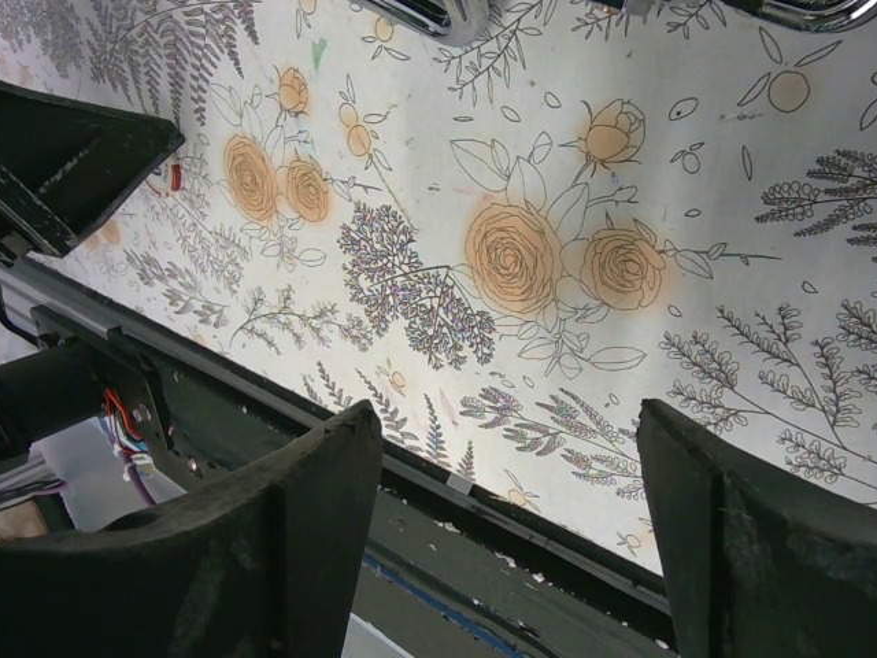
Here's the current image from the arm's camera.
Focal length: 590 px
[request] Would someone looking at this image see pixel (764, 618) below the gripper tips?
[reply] yes
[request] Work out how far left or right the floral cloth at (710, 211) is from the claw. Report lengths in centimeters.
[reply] right 5.4
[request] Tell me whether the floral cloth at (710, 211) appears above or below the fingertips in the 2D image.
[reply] above
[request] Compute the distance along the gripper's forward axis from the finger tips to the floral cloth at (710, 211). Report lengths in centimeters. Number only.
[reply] 4.7
